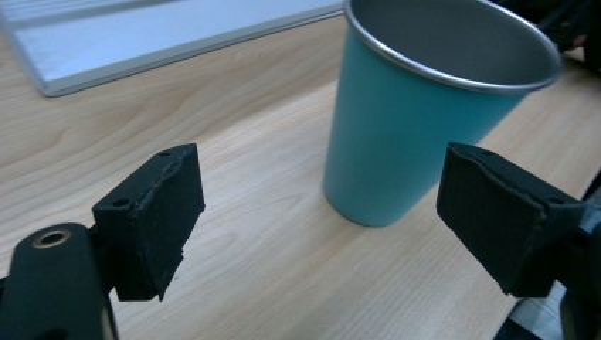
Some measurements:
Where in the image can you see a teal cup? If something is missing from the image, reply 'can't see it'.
<417, 119>
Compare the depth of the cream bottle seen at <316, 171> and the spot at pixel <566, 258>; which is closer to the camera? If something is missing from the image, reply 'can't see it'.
can't see it
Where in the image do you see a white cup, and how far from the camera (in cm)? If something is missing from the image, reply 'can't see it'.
can't see it
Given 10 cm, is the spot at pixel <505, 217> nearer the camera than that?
Yes.
